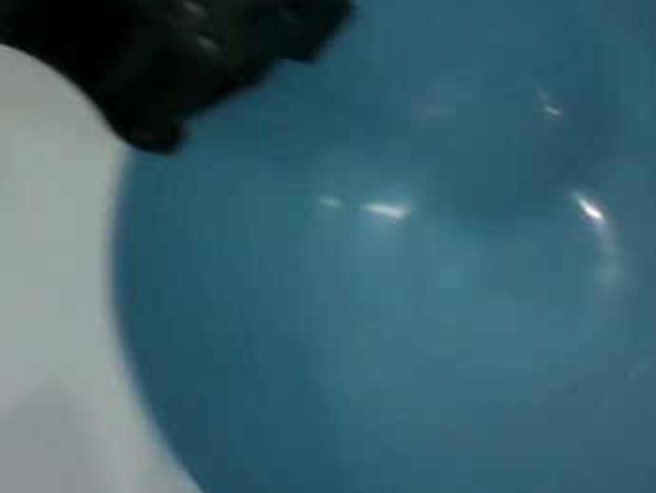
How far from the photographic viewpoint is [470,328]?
14.02 inches

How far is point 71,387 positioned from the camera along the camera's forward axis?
1.395ft

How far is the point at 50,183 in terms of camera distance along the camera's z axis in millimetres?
476

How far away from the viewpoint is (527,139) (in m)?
0.358

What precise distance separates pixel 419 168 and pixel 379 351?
6.0cm

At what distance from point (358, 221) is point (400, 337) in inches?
1.62

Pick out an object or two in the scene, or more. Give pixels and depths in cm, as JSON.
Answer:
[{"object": "bowl", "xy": [476, 328], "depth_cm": 35.5}]

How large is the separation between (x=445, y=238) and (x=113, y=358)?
0.135 meters

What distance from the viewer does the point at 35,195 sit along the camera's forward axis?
47.8cm

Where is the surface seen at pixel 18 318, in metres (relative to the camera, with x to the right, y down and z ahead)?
(-0.124, 0.029, 0.454)

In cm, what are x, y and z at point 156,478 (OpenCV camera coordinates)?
(-5.8, 7.9, 38.9)

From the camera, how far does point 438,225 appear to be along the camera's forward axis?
14.58 inches

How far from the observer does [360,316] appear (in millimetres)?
367

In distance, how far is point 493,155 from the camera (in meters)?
0.363

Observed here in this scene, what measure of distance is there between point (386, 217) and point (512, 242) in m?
0.042
